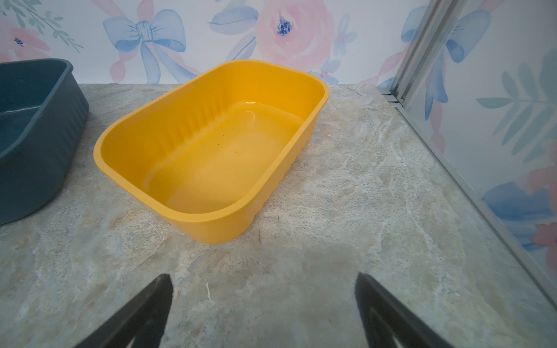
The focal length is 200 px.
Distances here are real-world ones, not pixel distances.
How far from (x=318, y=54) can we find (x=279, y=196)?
30.7 cm

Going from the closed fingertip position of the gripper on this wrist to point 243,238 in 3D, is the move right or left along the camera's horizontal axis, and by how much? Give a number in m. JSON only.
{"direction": "left", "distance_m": 0.020}

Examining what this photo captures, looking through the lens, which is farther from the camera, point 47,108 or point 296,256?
point 47,108

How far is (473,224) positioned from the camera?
0.20 m

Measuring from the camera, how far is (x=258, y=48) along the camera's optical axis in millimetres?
376

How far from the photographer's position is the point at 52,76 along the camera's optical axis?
293mm

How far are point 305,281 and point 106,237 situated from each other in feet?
0.62

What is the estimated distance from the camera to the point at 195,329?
0.14m

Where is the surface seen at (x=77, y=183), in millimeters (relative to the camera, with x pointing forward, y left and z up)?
(227, 217, -10)

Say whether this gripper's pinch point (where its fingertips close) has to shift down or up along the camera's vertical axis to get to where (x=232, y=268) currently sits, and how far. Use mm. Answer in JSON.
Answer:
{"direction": "down", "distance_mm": 27}

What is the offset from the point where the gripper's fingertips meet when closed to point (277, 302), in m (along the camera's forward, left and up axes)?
(0.061, -0.012, -0.046)

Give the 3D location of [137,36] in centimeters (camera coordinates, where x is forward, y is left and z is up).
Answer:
(36.1, 23.5, 23.9)

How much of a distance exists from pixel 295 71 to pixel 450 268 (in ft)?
0.86

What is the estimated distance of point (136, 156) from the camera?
8.38 inches

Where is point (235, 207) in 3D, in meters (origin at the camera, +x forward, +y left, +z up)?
(0.132, 0.020, -0.021)

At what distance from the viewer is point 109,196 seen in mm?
216

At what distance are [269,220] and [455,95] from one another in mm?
363

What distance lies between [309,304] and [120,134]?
0.23 meters

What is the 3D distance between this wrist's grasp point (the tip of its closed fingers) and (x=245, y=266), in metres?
0.08

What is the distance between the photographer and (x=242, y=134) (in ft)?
0.92

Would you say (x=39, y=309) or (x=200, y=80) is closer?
(x=39, y=309)

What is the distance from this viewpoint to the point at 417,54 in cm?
35.7

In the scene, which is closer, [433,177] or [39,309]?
[39,309]

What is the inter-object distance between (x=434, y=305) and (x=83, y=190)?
355 millimetres

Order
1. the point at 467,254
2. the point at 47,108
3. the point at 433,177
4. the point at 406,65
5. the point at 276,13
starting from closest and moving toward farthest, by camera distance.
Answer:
the point at 467,254
the point at 47,108
the point at 433,177
the point at 276,13
the point at 406,65

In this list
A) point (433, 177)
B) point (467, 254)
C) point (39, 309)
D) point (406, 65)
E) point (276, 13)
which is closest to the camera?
point (39, 309)

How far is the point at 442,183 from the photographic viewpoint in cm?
23.3
